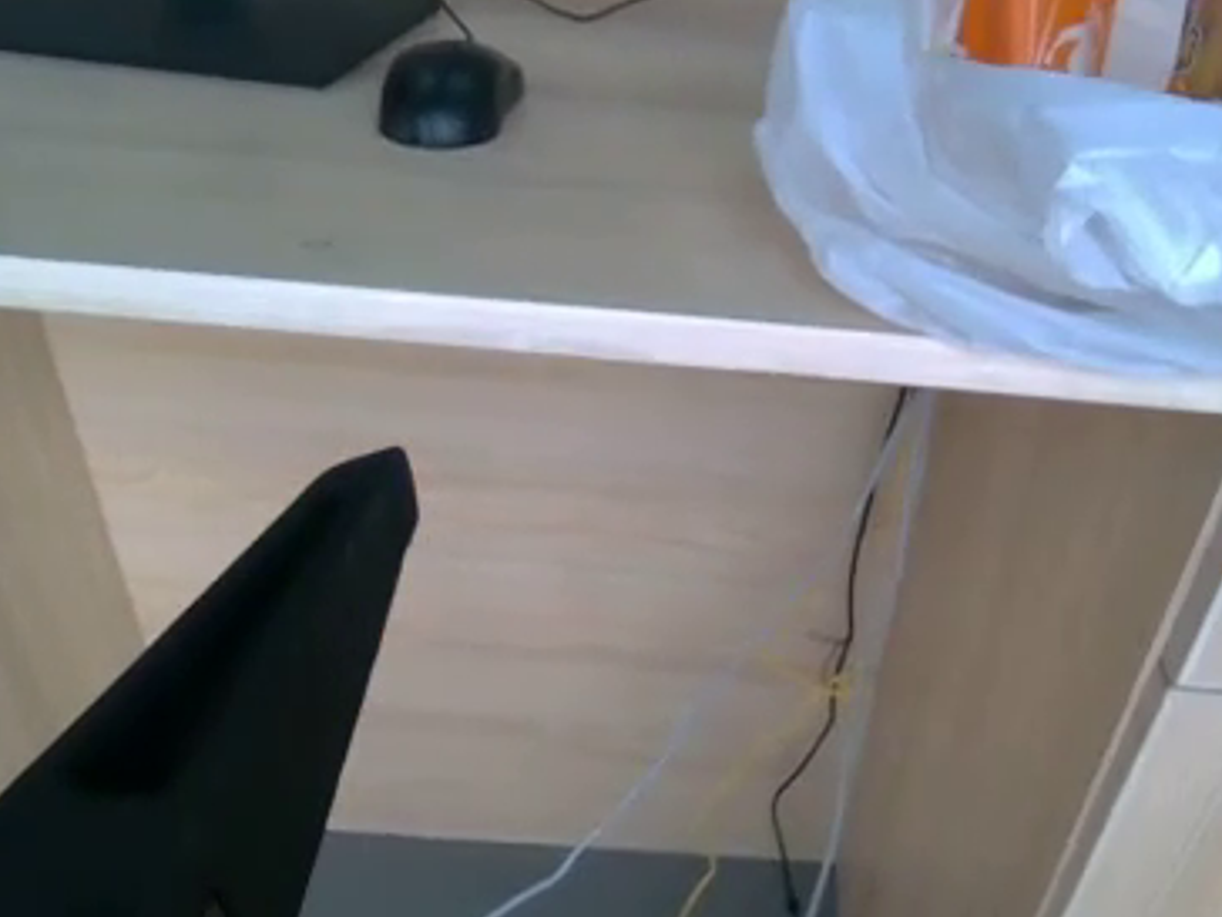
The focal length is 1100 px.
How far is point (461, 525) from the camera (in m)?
0.955
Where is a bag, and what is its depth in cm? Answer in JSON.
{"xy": [1102, 223], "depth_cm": 26.0}
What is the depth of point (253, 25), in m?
0.526
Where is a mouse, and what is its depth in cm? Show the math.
Pixel: (451, 85)
Edge pixels: (384, 94), (522, 94)
Apparent size = 522 - 384 = 138 px
True size ≈ 5.9 cm
Depth = focal length · true size / apparent size = 1100 · 5.9 / 138 = 47.0 cm
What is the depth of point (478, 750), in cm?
112.8
